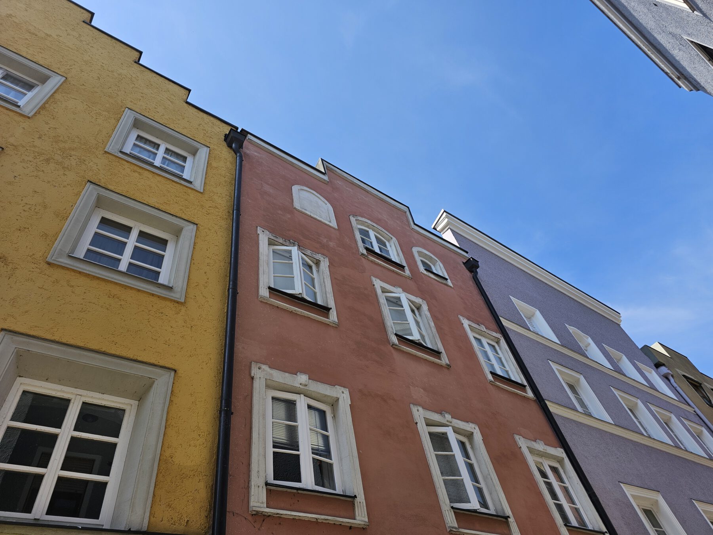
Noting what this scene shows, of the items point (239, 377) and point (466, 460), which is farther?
point (466, 460)

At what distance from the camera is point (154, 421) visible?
5199 millimetres

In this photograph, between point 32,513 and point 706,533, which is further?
point 706,533

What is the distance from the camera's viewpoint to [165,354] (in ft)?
19.5

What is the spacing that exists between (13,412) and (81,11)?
10915 millimetres

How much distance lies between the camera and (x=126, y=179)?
812 centimetres

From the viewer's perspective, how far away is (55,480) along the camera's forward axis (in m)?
4.44

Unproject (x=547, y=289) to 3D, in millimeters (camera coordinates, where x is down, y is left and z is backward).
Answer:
(972, -8300, -20047)

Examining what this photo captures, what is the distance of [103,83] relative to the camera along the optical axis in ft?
32.9

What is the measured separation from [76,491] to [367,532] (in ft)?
11.0

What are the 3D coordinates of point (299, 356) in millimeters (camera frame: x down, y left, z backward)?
(1412, 907, -7363)

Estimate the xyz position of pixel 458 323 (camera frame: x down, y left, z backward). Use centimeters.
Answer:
(147, -268, -1213)

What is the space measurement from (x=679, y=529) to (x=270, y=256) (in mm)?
12216

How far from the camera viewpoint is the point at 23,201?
6355 mm

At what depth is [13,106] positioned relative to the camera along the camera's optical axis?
764cm

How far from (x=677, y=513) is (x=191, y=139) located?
15.6m

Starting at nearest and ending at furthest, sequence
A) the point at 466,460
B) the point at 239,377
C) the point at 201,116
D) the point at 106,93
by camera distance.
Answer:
the point at 239,377
the point at 466,460
the point at 106,93
the point at 201,116

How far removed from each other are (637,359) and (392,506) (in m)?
19.4

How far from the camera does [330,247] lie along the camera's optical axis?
10.7 meters

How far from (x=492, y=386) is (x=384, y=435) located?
435cm

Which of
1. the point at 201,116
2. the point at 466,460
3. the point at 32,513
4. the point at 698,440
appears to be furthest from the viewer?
the point at 698,440

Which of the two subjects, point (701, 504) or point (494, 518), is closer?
point (494, 518)

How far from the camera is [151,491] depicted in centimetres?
462
